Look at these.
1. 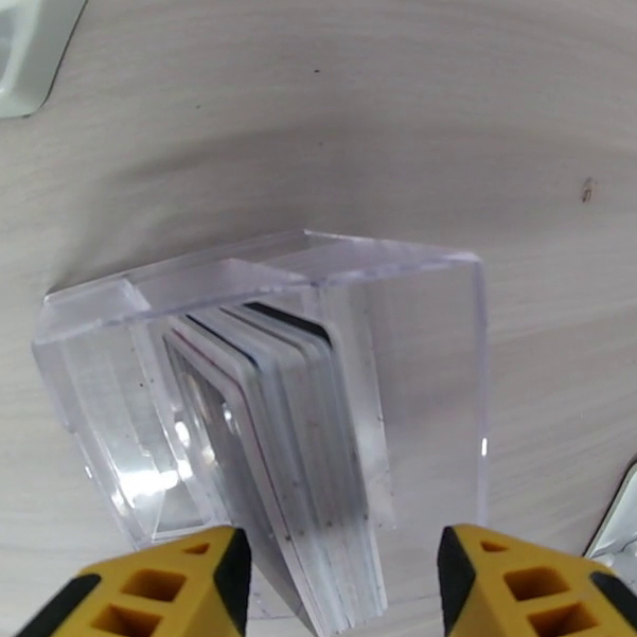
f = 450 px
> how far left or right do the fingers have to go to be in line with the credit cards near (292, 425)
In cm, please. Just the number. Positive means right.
-1.3
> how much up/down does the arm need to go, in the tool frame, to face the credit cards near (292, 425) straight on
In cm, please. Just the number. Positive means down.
-3.2
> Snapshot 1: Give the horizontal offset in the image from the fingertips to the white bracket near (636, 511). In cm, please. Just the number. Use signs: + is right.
+18.8
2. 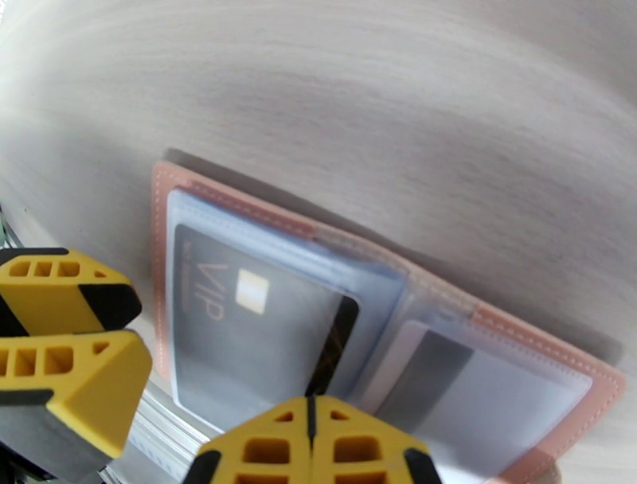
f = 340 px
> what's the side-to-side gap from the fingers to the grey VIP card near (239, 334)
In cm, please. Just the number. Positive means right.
-2.7
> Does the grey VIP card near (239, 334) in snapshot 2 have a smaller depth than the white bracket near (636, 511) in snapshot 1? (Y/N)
Y
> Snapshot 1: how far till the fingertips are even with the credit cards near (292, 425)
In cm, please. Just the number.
0.5
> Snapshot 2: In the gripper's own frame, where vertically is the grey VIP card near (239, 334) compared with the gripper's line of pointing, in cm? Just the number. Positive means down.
-1.4
